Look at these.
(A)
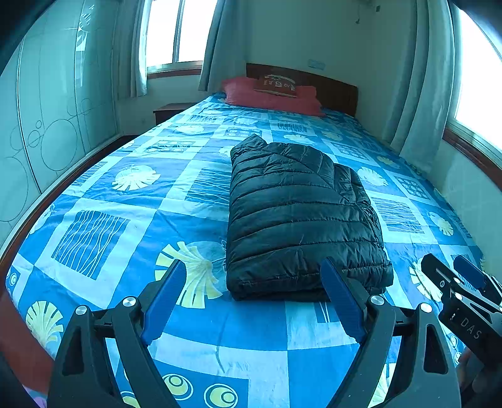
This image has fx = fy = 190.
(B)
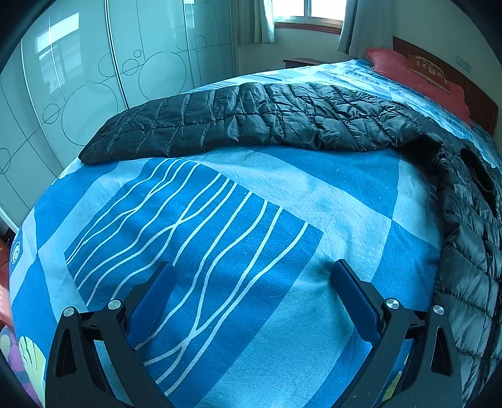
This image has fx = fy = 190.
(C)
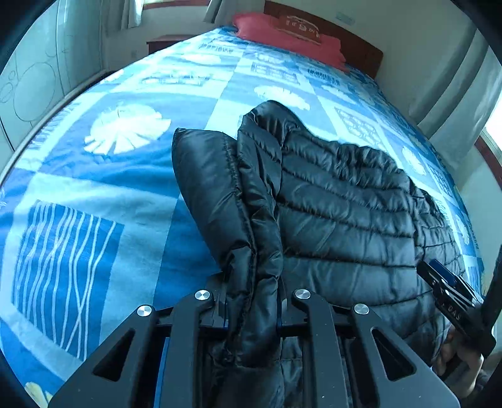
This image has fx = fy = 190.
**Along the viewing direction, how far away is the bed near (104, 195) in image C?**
about 157 mm

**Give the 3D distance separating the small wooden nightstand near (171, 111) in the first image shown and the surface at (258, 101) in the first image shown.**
about 823 mm

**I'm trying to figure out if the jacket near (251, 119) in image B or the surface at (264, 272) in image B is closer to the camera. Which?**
the surface at (264, 272) in image B

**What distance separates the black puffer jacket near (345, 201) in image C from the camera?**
about 187 mm

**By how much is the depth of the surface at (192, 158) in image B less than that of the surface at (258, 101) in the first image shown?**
1116 mm

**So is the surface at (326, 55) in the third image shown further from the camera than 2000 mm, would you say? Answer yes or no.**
no

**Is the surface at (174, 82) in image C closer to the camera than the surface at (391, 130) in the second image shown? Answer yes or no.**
no

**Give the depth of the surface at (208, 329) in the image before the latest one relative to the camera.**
about 87 mm

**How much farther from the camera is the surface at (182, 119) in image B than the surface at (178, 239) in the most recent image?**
50 mm

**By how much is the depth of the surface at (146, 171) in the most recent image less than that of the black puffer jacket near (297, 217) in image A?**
77 mm

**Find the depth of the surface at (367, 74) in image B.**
about 647 mm

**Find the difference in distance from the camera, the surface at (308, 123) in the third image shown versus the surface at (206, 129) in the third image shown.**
about 94 mm

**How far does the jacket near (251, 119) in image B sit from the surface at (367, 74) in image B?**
about 929 mm

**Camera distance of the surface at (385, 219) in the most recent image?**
about 188 mm

